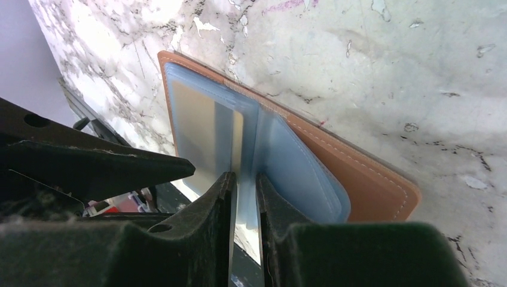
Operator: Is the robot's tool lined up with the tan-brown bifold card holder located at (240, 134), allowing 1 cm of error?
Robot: no
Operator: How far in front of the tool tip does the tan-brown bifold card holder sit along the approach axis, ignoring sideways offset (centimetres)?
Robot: 1.2 cm
